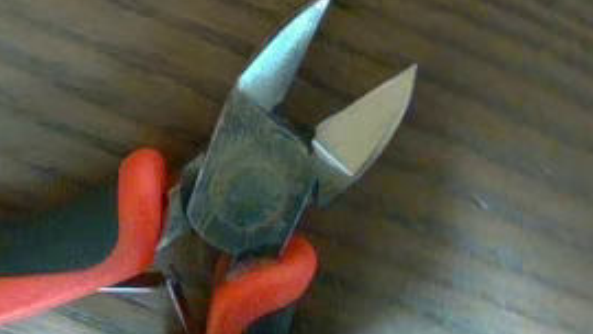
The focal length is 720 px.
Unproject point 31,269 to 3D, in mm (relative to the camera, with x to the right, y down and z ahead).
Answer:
(-34, 13, 89)

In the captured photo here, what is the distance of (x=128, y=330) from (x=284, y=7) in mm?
47

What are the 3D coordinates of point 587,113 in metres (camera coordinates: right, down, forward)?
(0.035, -0.007, 0.088)

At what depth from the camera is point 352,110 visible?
8.6cm

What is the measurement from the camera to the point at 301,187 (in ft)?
0.29

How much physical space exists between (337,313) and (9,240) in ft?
0.14

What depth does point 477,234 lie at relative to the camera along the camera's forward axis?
0.305 ft

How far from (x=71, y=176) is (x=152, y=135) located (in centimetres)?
1.2

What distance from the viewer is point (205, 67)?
0.274 ft

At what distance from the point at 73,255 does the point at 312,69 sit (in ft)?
0.12

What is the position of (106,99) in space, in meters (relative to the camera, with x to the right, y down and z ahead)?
(-0.023, -0.008, 0.085)

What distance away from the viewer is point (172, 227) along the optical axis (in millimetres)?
89

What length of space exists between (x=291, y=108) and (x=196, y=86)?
1.2cm

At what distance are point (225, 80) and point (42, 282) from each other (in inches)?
1.36

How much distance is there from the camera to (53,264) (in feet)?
0.29

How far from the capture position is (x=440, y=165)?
9.0 centimetres

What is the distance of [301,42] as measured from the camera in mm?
82

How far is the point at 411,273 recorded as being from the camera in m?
0.10
